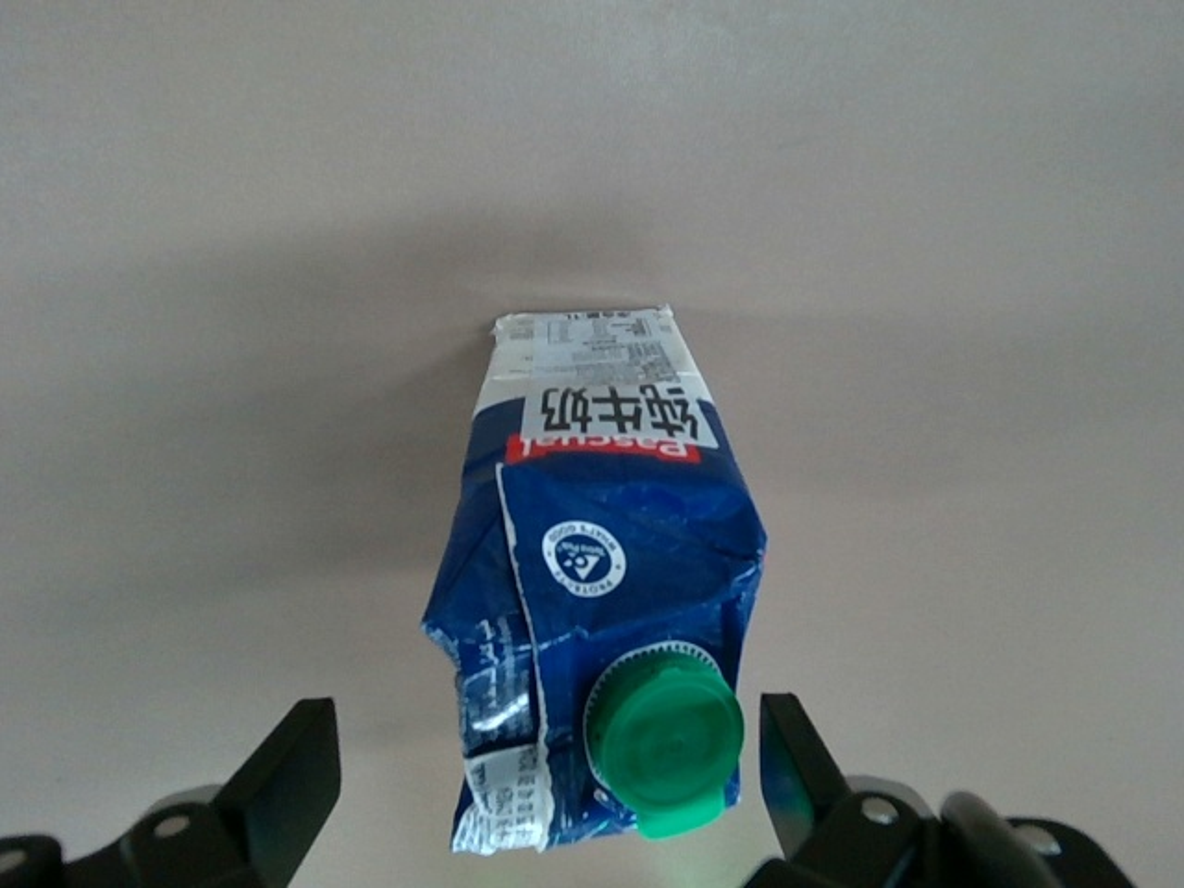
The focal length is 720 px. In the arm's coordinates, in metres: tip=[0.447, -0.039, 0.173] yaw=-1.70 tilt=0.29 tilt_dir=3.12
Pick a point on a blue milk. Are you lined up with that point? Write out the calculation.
Blue milk: at (604, 554)
Going straight down, the gripper lands at: (548, 707)
Offset right in the image ≈ 0.013 m
Offset up in the image ≈ 0.042 m
Image right, in the arm's axes = (cos(yaw), sin(yaw)) = (cos(-1.70), sin(-1.70)) = (-0.129, -0.992)
Image up, in the arm's axes = (-sin(yaw), cos(yaw)) = (0.992, -0.129)
Move = offset right × image right + offset up × image up = 0.013 × (-0.129, -0.992) + 0.042 × (0.992, -0.129) = (0.040, -0.018) m
Target = tip + move = (0.447, -0.039) + (0.040, -0.018) = (0.487, -0.057) m
Distance to move = √(0.040² + (-0.018)²) = 0.044 m
Lined up (within 0.02 m)? 0.044 ≥ 0.02, so no
